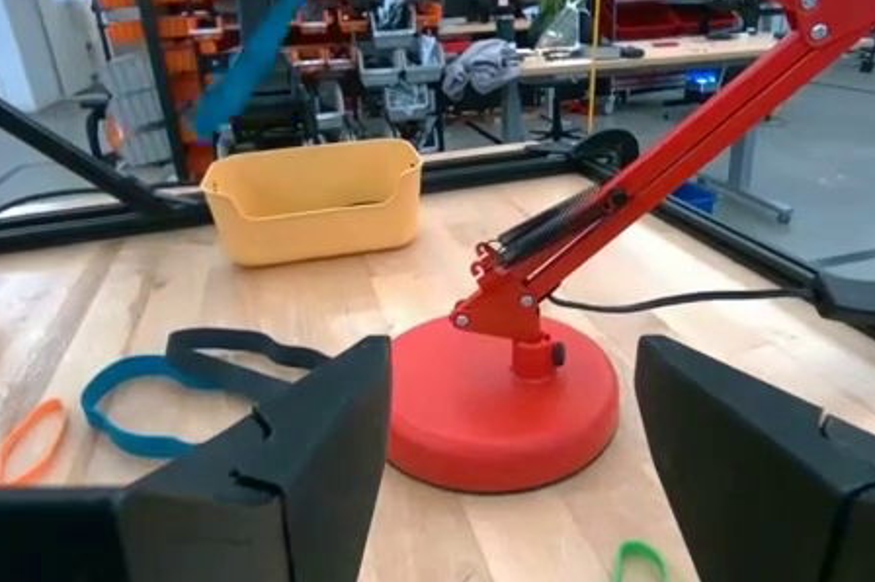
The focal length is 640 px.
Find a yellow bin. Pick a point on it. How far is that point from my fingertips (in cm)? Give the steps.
Where the fingertips would meet: pixel (511, 358), depth: about 10.9 cm
Yellow bin: pixel (288, 221), depth: about 56.5 cm
Forward = object depth - fingertip depth = 56.5 - 10.9 = 45.6 cm
Right of the fingertips: about -15.5 cm
Down from the fingertips: about -4.4 cm
Total distance = sqrt(forward^2 + right^2 + down^2) = sqrt(45.6^2 + (-15.5)^2 + (-4.4)^2) = 48.4 cm
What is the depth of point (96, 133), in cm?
334.7
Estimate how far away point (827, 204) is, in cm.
288.7
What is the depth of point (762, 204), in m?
2.826
